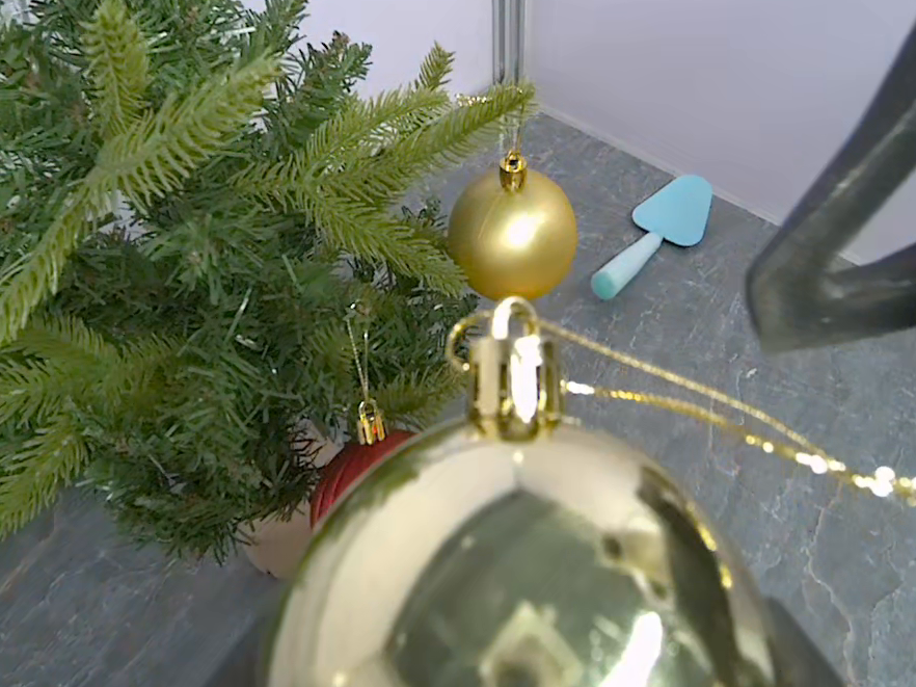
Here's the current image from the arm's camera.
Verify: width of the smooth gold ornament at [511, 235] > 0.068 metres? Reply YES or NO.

NO

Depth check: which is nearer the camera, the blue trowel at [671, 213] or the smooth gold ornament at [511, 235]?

the smooth gold ornament

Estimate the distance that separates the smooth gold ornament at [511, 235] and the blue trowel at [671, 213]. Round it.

~46 centimetres

